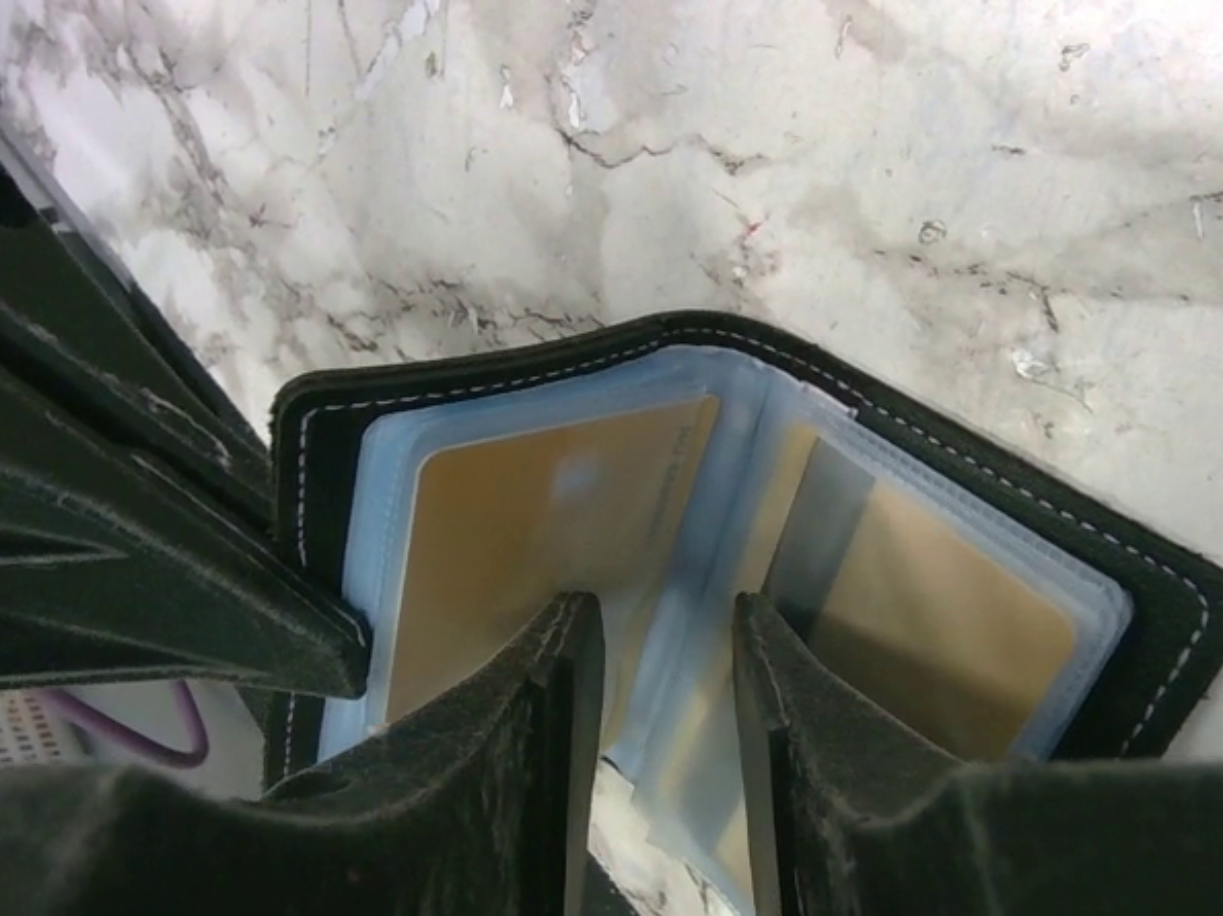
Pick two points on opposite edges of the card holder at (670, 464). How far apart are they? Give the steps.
True span ~ 11.8 cm
Edges: (278, 484), (1173, 730)
Apparent span = sqrt((1173 - 278)**2 + (730 - 484)**2) = 928 px
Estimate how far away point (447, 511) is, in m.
0.120
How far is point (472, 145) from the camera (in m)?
0.197
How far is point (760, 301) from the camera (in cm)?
14.8
